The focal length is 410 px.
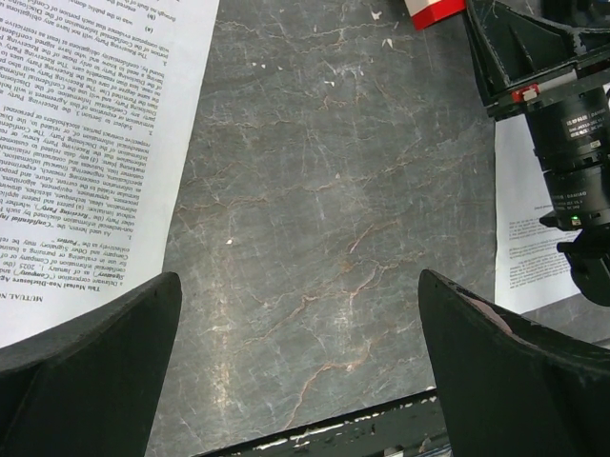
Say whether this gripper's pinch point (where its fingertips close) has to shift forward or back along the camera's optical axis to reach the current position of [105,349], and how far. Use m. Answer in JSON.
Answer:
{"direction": "back", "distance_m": 0.058}

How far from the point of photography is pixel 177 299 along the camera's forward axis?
0.145 m

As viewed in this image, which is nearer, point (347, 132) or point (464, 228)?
point (347, 132)

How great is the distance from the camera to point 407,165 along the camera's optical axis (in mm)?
378

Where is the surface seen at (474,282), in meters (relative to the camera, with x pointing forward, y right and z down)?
(0.436, 0.180, 0.057)

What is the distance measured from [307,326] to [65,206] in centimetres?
19.8

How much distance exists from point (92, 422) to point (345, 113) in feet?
0.983

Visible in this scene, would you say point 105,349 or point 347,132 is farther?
point 347,132

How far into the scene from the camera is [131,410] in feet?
0.342

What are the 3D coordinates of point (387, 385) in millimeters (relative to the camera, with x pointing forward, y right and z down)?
(390, 78, 149)

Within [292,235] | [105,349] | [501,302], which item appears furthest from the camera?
[501,302]

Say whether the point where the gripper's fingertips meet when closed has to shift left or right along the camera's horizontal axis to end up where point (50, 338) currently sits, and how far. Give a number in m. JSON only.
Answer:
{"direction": "left", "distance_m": 0.052}

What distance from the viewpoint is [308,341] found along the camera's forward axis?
1.124ft

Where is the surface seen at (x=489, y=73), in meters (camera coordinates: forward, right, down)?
(0.328, 0.147, -0.124)

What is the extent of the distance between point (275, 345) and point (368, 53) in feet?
0.832

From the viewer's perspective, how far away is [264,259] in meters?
0.317

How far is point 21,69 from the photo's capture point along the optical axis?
23.2cm

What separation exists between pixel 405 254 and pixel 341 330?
94 mm

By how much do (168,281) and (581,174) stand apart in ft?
1.052

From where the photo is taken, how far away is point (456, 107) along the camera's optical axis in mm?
402

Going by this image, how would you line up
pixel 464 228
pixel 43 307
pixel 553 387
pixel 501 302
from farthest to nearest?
pixel 501 302 > pixel 464 228 > pixel 43 307 > pixel 553 387

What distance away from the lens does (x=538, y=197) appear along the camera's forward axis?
47.6 centimetres

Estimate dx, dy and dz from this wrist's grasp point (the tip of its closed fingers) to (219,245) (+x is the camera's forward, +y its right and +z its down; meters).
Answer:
(0.150, -0.059, -0.007)

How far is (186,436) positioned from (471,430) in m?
0.255

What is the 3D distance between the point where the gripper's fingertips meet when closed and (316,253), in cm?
19.1

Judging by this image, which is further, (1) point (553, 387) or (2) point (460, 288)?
(2) point (460, 288)

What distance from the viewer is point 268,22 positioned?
11.91 inches
